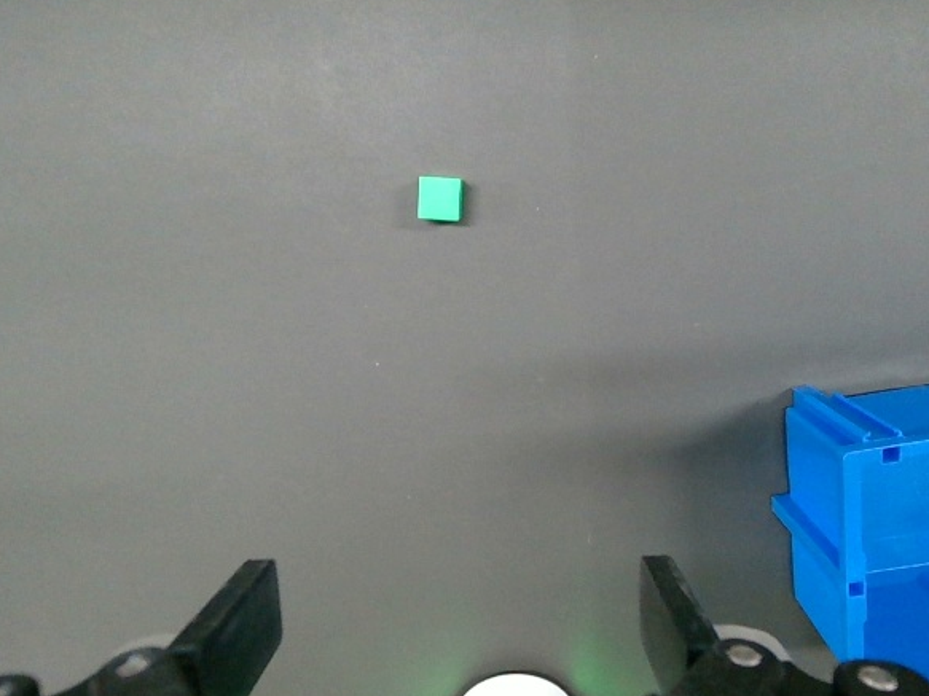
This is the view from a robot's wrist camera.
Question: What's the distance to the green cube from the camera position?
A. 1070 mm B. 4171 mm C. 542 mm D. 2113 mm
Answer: C

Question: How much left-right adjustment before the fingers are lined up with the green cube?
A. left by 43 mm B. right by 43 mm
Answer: A

